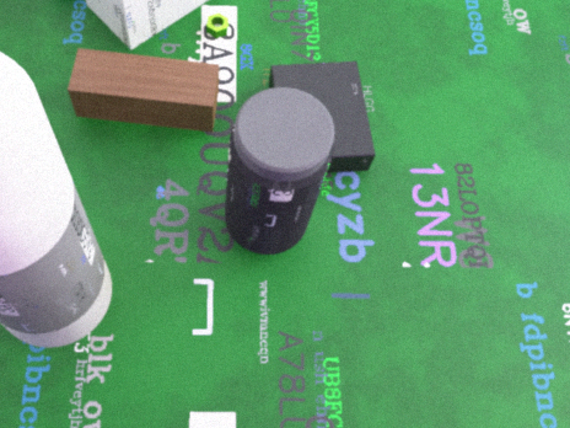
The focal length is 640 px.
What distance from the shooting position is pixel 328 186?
0.541 metres

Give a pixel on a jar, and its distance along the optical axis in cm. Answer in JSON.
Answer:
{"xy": [277, 169], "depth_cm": 38.7}

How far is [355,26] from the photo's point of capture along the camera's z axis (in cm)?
61.8

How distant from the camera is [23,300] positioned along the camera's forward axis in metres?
0.358

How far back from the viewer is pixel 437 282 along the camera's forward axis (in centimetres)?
51.6

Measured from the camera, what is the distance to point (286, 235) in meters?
0.474

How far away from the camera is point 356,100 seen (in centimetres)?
54.8

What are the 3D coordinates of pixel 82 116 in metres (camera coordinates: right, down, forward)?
(-0.175, -0.085, 0.542)

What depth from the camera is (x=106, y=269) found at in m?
0.457

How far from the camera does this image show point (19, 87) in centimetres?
26.6

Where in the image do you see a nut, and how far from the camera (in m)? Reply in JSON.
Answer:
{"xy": [218, 20], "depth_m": 0.597}

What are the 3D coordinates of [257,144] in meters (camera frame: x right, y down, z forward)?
(-0.017, -0.042, 0.392)
